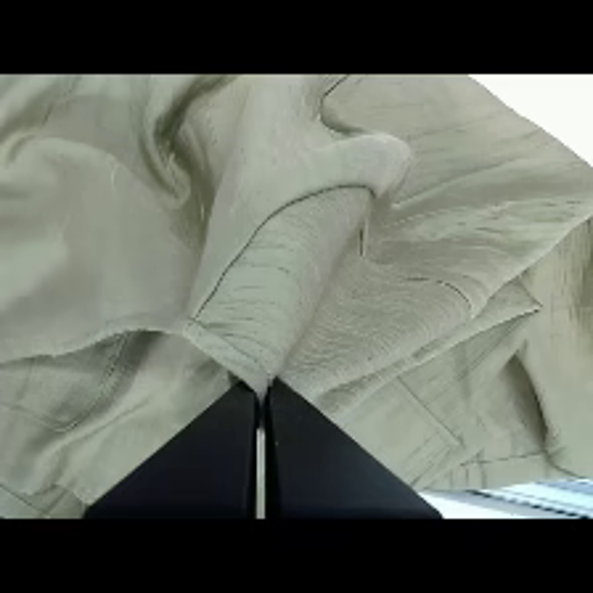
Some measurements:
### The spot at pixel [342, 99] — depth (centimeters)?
31.2 centimeters

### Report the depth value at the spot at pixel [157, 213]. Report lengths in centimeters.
34.0 centimeters

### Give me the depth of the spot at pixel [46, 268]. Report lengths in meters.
0.351 meters

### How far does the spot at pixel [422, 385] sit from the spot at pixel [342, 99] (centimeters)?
18.2 centimeters

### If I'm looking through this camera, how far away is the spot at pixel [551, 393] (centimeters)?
36.3 centimeters

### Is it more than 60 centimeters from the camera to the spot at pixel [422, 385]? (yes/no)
no

